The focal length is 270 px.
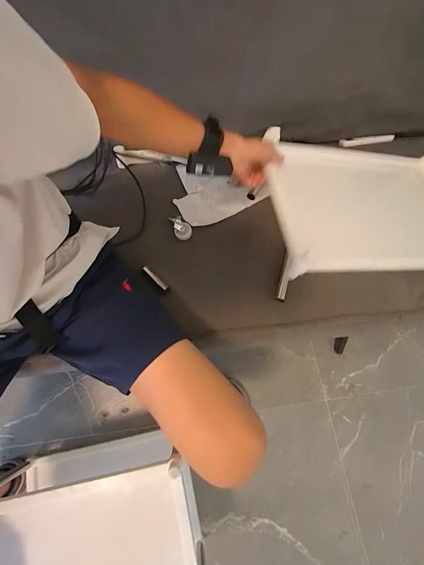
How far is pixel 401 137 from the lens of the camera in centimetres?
81.9

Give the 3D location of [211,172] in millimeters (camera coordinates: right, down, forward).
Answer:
(-5, -173, 430)

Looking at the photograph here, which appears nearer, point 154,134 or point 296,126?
point 154,134

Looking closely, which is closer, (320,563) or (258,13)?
(258,13)

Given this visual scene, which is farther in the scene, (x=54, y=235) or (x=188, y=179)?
(x=188, y=179)

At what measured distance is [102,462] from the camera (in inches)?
26.94

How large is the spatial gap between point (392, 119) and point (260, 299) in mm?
602

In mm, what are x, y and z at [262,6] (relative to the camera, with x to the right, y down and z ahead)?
(92, -532, 541)

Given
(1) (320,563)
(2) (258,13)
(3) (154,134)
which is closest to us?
(3) (154,134)

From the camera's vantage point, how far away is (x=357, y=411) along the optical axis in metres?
0.842

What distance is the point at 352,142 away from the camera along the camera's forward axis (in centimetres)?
81.5

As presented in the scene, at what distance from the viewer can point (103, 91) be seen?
0.332 metres

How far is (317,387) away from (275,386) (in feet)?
0.416

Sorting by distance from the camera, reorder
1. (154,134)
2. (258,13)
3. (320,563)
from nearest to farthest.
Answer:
1. (154,134)
2. (258,13)
3. (320,563)

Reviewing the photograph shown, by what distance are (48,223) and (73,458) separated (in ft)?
2.254

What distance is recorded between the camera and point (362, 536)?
752 millimetres

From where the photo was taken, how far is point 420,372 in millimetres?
906

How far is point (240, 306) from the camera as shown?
2.084 ft

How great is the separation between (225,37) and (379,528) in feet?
3.983

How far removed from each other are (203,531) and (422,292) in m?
0.787

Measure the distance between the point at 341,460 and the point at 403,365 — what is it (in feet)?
1.141

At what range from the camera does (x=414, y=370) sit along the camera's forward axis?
2.969 feet

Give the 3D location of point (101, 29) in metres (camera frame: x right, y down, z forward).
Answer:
(-0.203, -0.455, 0.478)
